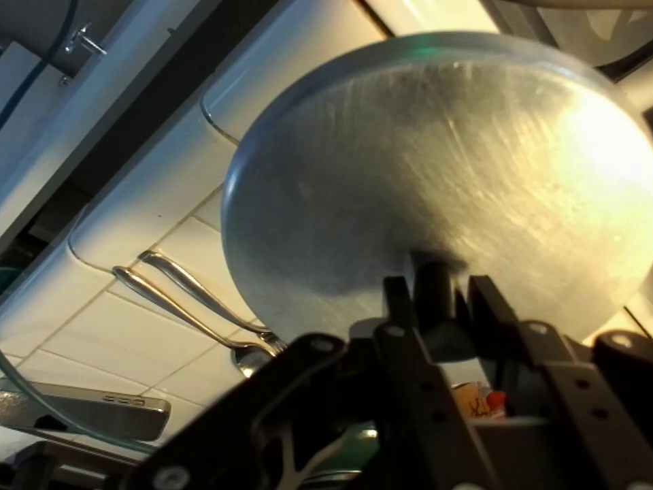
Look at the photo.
(1) Distance from the metal lid near (449, 156) to the point at (474, 108)? Roughly is fine.
Solution: 16mm
(2) The metal lid near (449, 156) is less than 60mm from camera, true?
[a] No
[b] Yes
Solution: a
(3) Could you estimate how far the point at (141, 161) is from the camera?
[a] 320mm
[b] 479mm
Solution: a
(4) Give the depth of the point at (422, 199) relative to the camera.
[a] 153mm
[b] 81mm
Solution: a
(5) Give me the range from the camera to the point at (275, 187).
[a] 307mm
[b] 81mm
[c] 598mm
[d] 157mm
Solution: d
(6) Camera-to-point at (417, 253) range?
[a] 166mm
[b] 274mm
Solution: a
(7) Distance from the point at (422, 199) to the point at (417, 253)? Roughly is fine.
Solution: 22mm
